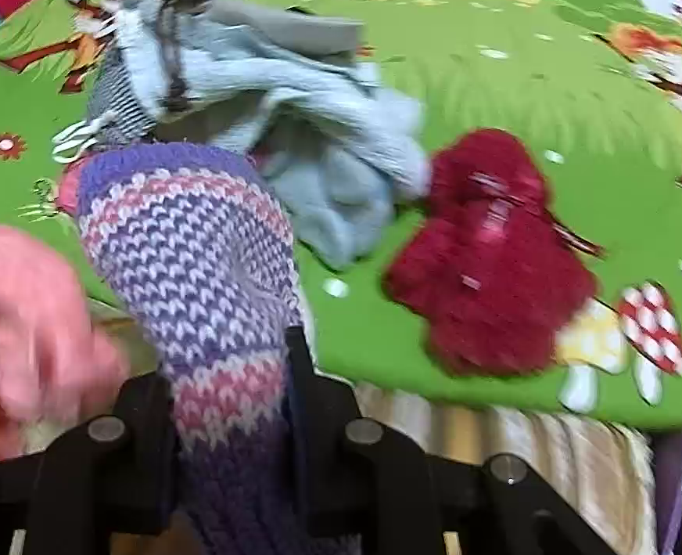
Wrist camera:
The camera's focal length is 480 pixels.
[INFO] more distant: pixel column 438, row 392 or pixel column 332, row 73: pixel column 332, row 73
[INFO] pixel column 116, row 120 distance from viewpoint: 9.6 inches
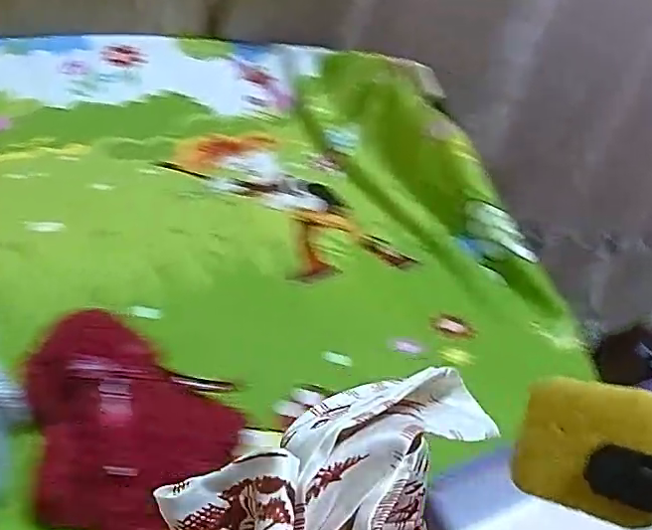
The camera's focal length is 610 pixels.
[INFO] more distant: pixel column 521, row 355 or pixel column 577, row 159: pixel column 577, row 159
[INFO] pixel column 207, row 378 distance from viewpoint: 12.9 inches
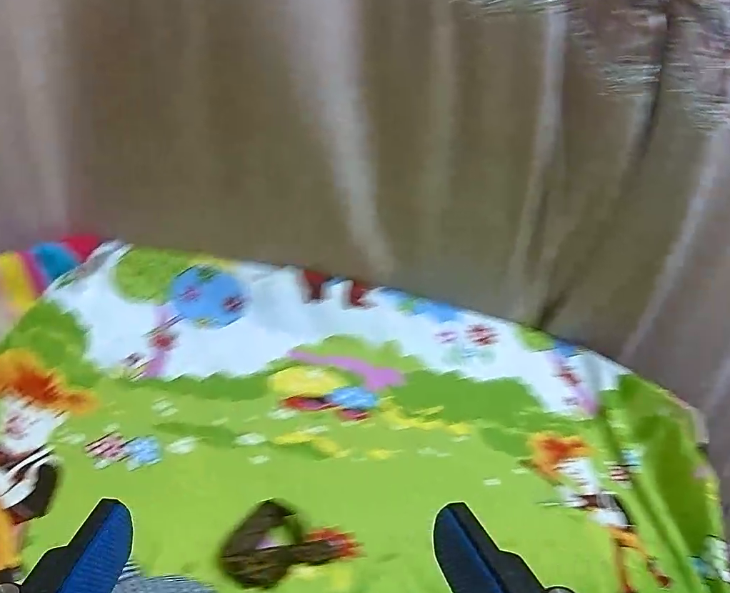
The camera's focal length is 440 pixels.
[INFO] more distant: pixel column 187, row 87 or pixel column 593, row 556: pixel column 187, row 87
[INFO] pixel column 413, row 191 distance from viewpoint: 20.9 inches
